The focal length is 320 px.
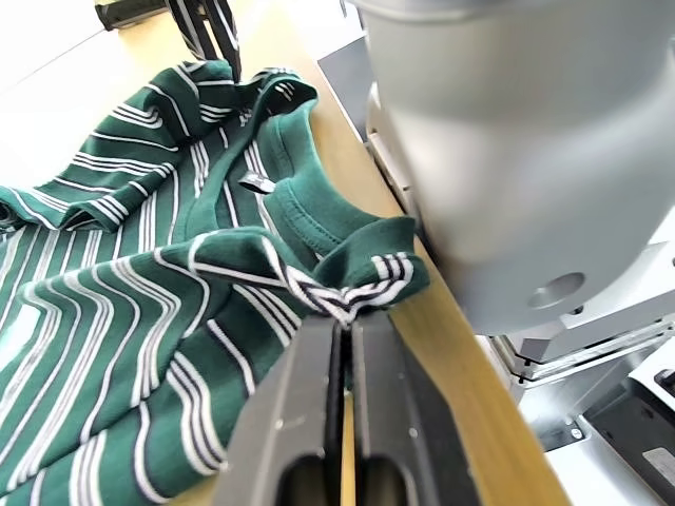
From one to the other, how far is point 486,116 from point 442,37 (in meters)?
0.023

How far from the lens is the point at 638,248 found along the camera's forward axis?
12.0cm

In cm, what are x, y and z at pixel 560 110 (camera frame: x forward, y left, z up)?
(8.2, -5.6, 4.2)

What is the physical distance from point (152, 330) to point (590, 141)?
0.136 metres

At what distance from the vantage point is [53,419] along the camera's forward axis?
0.112 metres

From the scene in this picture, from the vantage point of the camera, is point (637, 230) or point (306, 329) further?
point (637, 230)

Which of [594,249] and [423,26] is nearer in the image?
[423,26]

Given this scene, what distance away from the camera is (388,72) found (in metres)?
0.100

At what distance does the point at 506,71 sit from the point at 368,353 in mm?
75

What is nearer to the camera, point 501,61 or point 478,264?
point 501,61

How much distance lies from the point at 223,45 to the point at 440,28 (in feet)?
0.675

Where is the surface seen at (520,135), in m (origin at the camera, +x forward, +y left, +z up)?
(0.088, -0.049, 0.038)

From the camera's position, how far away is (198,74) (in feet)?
0.676

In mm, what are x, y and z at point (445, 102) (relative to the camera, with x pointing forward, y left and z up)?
(91, -29, 49)

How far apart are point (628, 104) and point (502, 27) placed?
1.63 inches

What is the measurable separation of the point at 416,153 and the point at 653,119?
6.3cm

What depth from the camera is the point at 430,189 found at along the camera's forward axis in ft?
0.344

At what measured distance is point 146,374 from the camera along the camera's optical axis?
0.291 feet

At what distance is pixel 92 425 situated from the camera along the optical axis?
0.099 metres

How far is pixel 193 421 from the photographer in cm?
7.8

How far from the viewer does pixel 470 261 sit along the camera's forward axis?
0.108 metres
